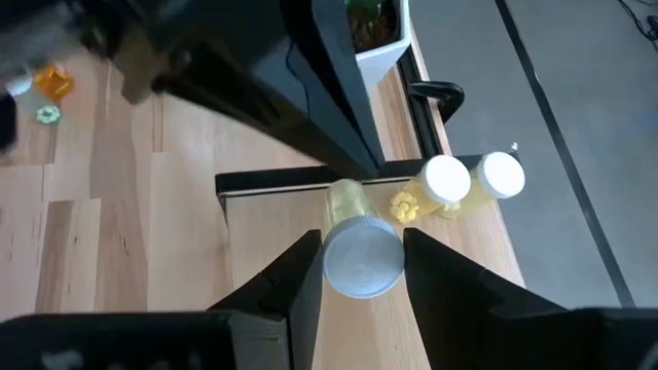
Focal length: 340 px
If the yellowish bottle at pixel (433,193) were picked up and set down at the black bar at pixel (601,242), it would have traveled across the image to the right.
Along the image's vertical axis, the yellowish bottle is displaced from the small cap at pixel (364,250) in this direction: up.
Compared with the black bar, the large cap at pixel (444,176) is, in distance from the camera, closer.
